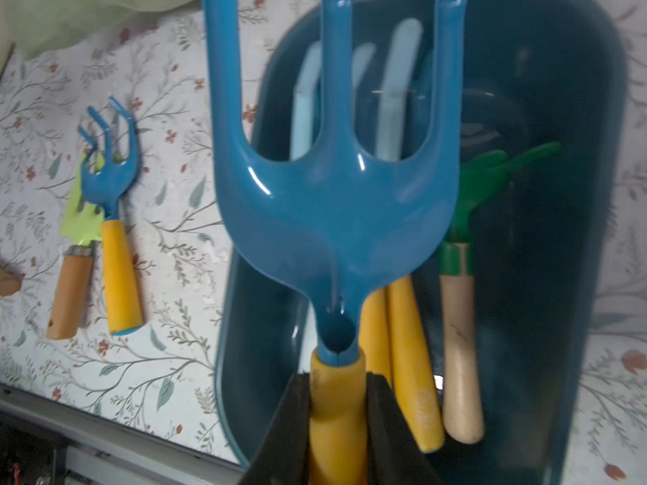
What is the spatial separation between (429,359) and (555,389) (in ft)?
0.212

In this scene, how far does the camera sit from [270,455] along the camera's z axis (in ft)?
0.203

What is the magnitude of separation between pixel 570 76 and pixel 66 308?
434 mm

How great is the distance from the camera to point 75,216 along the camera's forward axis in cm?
30.6

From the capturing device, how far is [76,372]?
1.032ft

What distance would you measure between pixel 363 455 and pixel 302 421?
0.022 meters

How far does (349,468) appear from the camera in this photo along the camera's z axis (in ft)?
0.244

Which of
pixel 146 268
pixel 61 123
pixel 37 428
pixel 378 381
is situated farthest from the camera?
pixel 61 123

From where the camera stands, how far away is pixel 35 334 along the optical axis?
0.346m

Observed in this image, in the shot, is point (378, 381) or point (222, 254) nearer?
point (378, 381)

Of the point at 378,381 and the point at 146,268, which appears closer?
the point at 378,381

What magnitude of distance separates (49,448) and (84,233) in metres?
0.215

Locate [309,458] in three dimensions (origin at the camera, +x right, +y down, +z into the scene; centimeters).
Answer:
(-0.3, 5.5, 7.6)

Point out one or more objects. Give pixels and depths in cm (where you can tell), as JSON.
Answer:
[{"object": "dark green rake", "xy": [486, 176], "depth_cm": 14.8}, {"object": "dark teal storage box", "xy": [562, 251]}, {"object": "blue three-pronged rake", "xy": [335, 201]}]

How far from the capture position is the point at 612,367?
142 mm

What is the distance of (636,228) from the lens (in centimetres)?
14.0

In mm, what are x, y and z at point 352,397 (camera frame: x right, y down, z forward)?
(8, 41, 77)

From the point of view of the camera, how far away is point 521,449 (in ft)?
0.392
